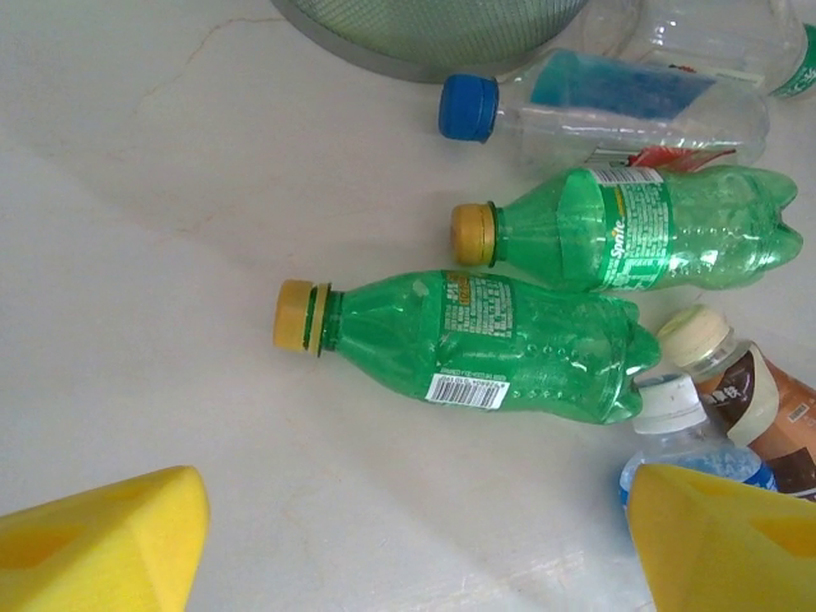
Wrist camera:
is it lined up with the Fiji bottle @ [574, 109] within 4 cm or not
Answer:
no
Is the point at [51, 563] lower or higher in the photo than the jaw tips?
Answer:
The point at [51, 563] is lower in the photo.
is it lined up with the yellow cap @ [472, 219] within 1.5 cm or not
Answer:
no
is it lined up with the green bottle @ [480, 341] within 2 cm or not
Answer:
no
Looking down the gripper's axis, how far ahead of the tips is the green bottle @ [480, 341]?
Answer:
It's 9.9 cm.
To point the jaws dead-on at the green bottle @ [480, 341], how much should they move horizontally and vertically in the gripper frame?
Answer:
You'd move 2.5 cm right and 2.4 cm down.
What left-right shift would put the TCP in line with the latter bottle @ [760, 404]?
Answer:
16.8 cm right or so.
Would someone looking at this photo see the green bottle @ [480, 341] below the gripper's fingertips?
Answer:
No.
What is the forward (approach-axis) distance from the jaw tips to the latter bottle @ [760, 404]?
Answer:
Still 12.8 cm.
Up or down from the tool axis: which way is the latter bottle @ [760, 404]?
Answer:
Shift down.
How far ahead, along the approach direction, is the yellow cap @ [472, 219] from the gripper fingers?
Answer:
15.8 cm or so.
